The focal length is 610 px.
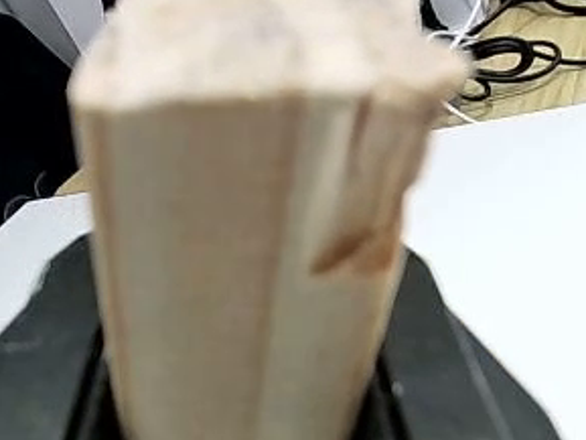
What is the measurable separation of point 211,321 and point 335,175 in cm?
1.8

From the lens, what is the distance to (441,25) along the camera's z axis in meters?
0.577

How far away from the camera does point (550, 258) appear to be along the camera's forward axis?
0.316 m

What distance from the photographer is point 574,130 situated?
391mm

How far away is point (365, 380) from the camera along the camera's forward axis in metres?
0.064

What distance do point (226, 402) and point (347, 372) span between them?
12 millimetres

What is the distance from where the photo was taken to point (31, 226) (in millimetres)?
649

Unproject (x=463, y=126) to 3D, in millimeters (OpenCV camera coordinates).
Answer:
(122, -68, 454)

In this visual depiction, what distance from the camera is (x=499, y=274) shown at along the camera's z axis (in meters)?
0.321

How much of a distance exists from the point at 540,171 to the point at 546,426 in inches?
13.12

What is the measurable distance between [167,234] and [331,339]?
0.019 meters

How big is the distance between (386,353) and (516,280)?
0.267 m

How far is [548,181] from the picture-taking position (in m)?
0.361

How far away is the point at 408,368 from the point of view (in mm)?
65

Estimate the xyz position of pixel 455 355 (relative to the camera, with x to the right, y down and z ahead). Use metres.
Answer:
(0.017, 0.014, 0.066)

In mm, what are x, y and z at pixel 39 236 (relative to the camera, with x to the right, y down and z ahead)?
(-265, 17, 623)

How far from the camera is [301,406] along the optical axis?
63 millimetres
